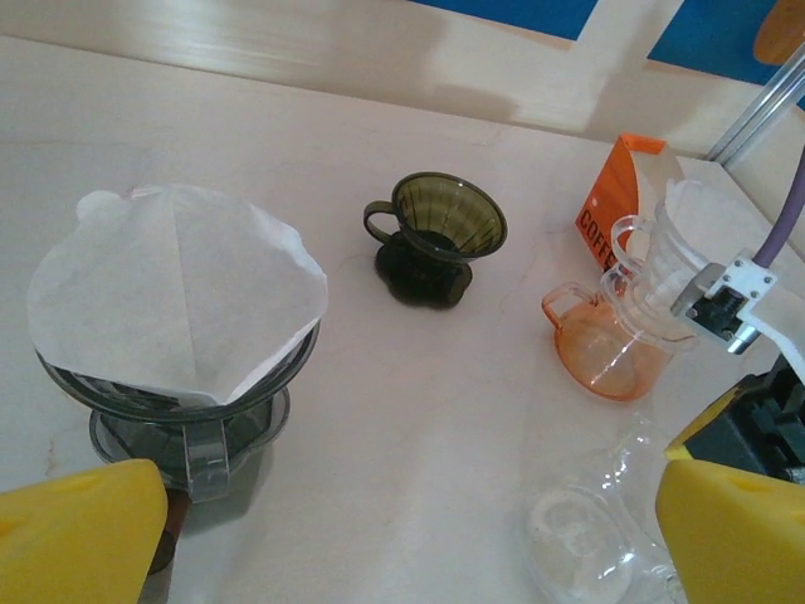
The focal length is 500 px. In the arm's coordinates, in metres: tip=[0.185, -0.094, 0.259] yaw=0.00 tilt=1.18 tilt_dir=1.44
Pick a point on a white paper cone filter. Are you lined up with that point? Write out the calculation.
White paper cone filter: pixel (176, 296)
Going straight down, the gripper lands: below the picture
Gap right in the picture ≈ -0.077 m
Gap up in the picture ≈ 0.107 m
Picture right, in the arm's axes = (cos(yaw), sin(yaw)) = (cos(0.00), sin(0.00)) = (1.000, 0.000)
Picture up, in the arm's axes = (-sin(yaw), cos(yaw)) = (0.000, 1.000)
Move = gap right × picture right + gap up × picture up = -0.077 × (1.000, 0.000) + 0.107 × (0.000, 1.000) = (-0.077, 0.107) m
New position = tip + move = (0.185, -0.094) + (-0.077, 0.107) = (0.108, 0.013) m
Distance to move = √((-0.077)² + 0.107²) = 0.132 m
Lined up (within 0.02 m)? 0.132 ≥ 0.02, so no
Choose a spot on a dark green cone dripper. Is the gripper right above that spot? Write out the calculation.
Dark green cone dripper: pixel (443, 227)
Going straight down, the gripper lands: below the picture
Gap right in the picture ≈ 0.100 m
Gap up in the picture ≈ 0.335 m
Picture right, in the arm's axes = (cos(yaw), sin(yaw)) = (cos(0.00), sin(0.00)) = (1.000, 0.000)
Picture up, in the arm's axes = (-sin(yaw), cos(yaw)) = (0.000, 1.000)
Move = gap right × picture right + gap up × picture up = 0.100 × (1.000, 0.000) + 0.335 × (0.000, 1.000) = (0.100, 0.335) m
New position = tip + move = (0.185, -0.094) + (0.100, 0.335) = (0.285, 0.241) m
Distance to move = √(0.100² + 0.335²) = 0.350 m
Lined up (within 0.02 m)? 0.350 ≥ 0.02, so no
